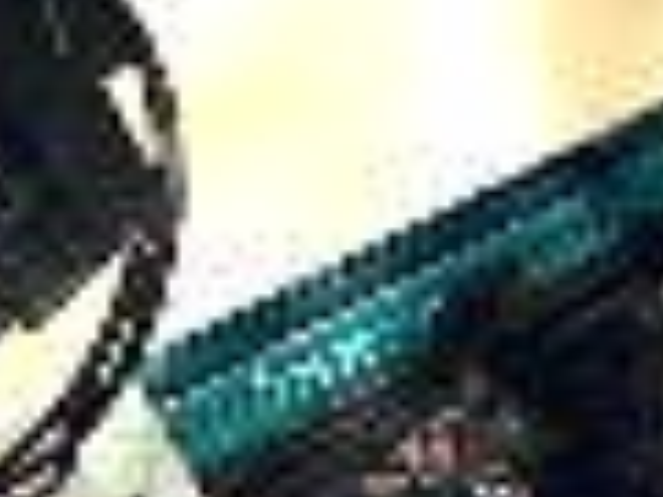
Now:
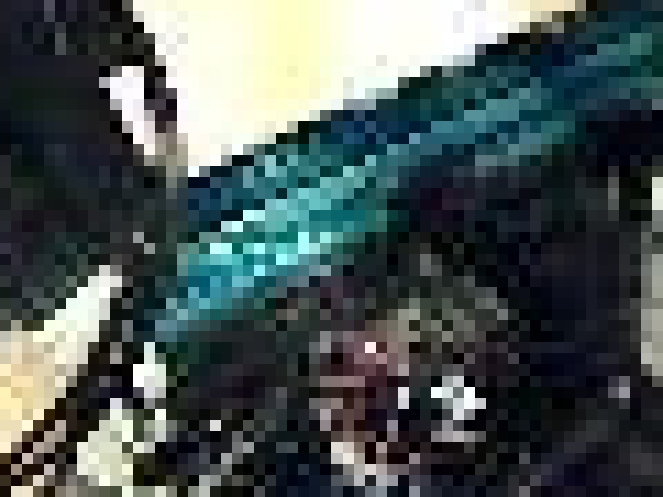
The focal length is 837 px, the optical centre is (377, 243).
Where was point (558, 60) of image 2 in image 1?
[603, 165]
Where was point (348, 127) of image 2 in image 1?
[402, 246]
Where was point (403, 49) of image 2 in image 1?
[441, 138]
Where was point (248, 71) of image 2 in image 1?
[296, 186]
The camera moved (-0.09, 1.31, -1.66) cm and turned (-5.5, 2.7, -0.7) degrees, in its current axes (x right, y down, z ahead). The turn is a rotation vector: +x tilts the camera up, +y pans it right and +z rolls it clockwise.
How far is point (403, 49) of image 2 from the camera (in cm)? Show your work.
Same point in image 1: (441, 138)
Lens distortion: small
Without the rotation = (441, 138) rotated by (5.5, -2.7, 0.7) degrees = (404, 56)
Shift in y = 56 − 49 = 7 px, too small to triangulate
Depth ≈ 31.0 cm
